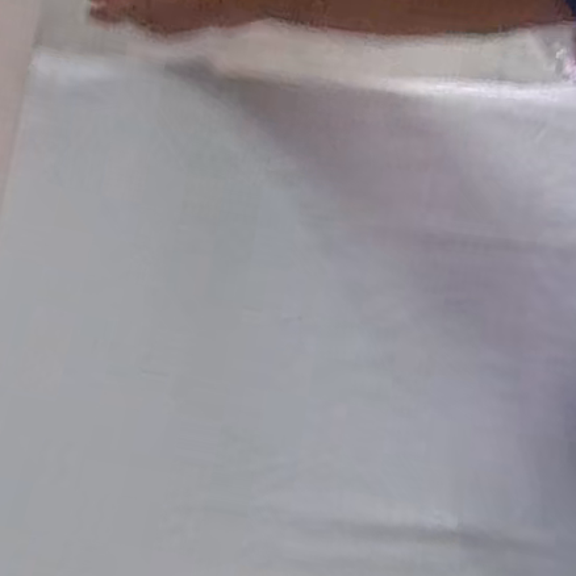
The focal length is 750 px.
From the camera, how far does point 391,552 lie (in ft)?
1.485

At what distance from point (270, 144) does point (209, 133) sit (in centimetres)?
4.1

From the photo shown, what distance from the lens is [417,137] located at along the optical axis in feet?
1.625

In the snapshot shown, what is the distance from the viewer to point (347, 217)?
48.5cm

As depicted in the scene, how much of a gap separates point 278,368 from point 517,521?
0.545ft

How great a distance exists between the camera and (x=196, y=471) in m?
0.463

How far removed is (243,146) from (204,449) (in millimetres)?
192

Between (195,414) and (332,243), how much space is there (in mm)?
137

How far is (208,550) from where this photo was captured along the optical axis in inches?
17.88

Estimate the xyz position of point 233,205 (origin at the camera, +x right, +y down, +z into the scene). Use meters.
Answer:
(-0.036, -0.055, 0.484)

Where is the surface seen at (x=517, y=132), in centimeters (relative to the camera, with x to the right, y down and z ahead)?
(15.5, -10.7, 49.8)

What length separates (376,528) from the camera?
457 mm

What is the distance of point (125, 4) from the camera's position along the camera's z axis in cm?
52.7

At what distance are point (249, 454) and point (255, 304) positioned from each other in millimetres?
92

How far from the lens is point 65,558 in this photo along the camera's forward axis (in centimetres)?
44.2

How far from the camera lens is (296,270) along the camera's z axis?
19.14 inches

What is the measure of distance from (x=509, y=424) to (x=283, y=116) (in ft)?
0.795

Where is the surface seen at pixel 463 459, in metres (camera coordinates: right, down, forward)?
(0.106, 0.101, 0.466)
